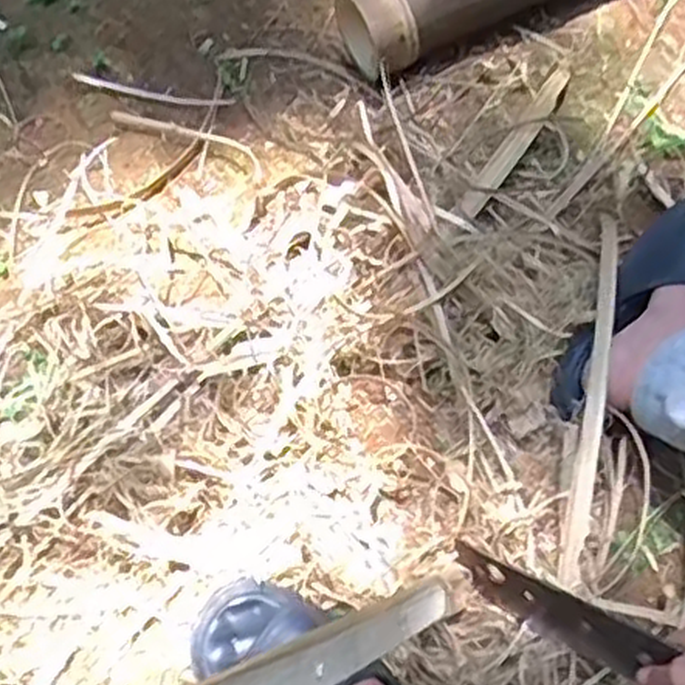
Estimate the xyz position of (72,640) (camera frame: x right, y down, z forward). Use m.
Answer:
(-0.236, 0.260, 0.739)

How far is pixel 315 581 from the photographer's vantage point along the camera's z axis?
74.0 cm

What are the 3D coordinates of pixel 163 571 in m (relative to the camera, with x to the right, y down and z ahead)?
(-0.156, 0.200, 0.744)

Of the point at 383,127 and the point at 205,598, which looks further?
the point at 383,127

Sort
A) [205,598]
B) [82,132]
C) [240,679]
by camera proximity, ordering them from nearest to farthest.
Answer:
[240,679], [205,598], [82,132]

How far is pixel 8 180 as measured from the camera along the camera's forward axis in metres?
1.030

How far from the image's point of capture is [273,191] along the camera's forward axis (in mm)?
966

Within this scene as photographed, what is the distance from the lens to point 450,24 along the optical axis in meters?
1.066

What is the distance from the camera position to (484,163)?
3.315ft

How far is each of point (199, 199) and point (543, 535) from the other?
51.7 cm

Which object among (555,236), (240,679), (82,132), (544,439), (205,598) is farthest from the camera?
(82,132)

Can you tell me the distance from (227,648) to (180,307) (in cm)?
35.2

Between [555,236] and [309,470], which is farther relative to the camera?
[555,236]

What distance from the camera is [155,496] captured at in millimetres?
781

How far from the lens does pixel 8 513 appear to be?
78.7 centimetres

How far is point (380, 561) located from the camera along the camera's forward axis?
0.765 m

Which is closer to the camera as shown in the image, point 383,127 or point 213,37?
point 383,127

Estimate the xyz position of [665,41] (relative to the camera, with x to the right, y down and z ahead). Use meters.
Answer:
(0.396, -0.365, 1.111)

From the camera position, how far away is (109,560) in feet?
2.523

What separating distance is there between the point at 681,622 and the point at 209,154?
70.7cm

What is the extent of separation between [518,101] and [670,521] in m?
0.518

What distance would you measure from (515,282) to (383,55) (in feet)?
1.079

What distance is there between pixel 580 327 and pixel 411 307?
162 mm
